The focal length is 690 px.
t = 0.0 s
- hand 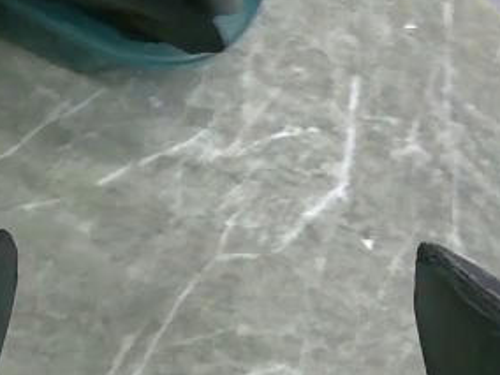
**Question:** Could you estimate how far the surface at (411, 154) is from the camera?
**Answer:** 20.7 inches

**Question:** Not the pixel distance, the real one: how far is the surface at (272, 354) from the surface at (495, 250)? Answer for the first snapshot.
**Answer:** 9.2 inches

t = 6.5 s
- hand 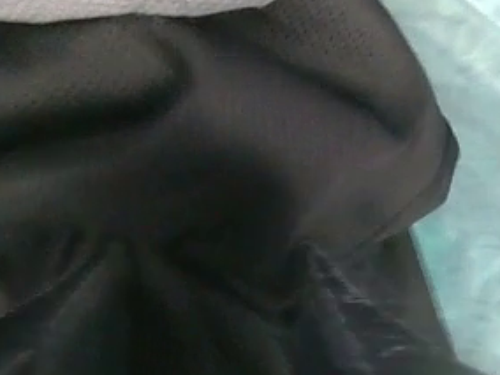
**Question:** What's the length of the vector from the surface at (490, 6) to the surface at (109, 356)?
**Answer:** 6.5 inches

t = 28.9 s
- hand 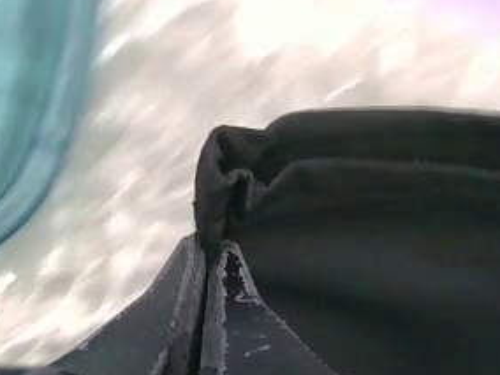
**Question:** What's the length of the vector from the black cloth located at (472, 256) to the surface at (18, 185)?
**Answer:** 8.2 inches

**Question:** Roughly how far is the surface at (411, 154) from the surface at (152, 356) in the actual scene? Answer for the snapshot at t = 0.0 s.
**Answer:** 10.3 inches

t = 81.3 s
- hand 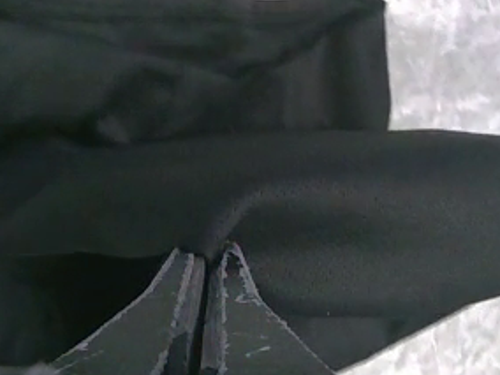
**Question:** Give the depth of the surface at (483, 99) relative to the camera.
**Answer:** 18.8 inches

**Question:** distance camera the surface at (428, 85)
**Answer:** 17.2 inches

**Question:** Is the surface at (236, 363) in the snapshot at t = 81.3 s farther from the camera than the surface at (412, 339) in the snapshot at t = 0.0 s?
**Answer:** no

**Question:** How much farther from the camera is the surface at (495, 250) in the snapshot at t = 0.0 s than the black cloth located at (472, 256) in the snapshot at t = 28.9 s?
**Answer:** 11.2 inches

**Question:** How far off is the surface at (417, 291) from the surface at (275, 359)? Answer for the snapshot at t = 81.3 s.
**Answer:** 4.3 inches

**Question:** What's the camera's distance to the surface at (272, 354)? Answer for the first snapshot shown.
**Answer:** 16.3 inches

